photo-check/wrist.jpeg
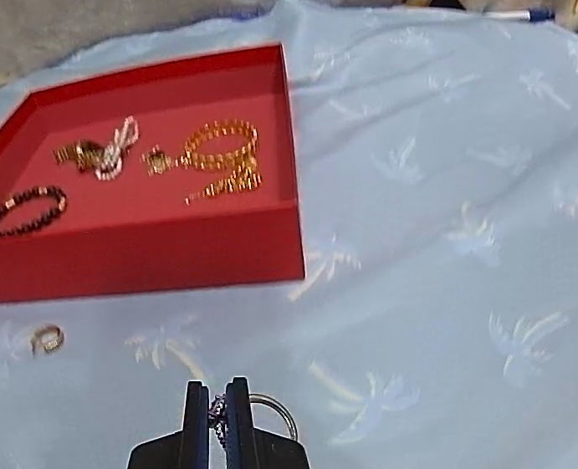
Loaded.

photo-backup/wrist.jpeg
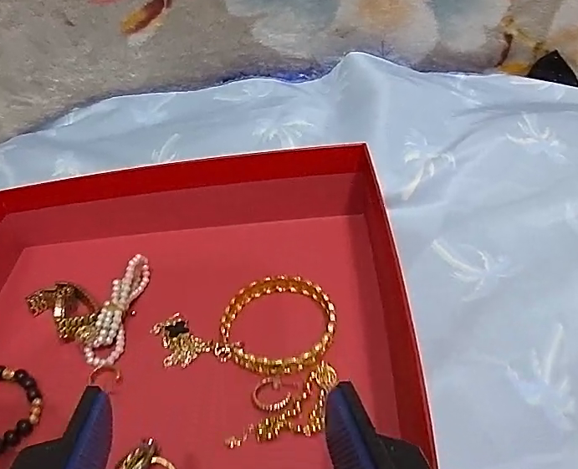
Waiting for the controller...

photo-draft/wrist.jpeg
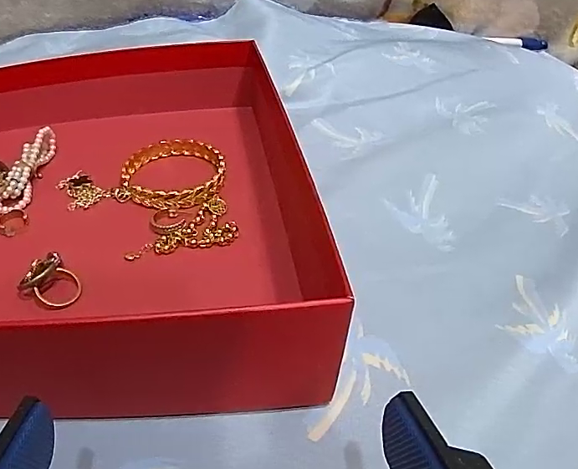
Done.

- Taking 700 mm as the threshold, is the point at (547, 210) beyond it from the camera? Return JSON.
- {"estimate": false}
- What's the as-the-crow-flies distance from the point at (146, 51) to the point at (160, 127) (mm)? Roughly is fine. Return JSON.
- {"estimate_mm": 52}
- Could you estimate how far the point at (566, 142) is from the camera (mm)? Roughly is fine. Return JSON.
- {"estimate_mm": 340}
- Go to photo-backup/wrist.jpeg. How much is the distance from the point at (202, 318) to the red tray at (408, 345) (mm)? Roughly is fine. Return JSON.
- {"estimate_mm": 119}
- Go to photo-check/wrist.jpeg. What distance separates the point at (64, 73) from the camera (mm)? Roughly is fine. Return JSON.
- {"estimate_mm": 542}
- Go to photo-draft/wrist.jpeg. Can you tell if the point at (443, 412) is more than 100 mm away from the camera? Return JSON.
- {"estimate": true}
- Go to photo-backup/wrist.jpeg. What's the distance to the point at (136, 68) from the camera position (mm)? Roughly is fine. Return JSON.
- {"estimate_mm": 433}
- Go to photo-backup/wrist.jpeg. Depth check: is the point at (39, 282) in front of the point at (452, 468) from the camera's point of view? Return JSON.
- {"estimate": false}
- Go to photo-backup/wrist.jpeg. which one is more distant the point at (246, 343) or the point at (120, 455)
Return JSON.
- {"estimate": "point at (246, 343)"}
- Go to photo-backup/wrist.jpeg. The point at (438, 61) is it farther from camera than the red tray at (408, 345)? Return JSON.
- {"estimate": true}
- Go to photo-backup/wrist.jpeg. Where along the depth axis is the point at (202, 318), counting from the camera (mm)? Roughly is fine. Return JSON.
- {"estimate_mm": 263}
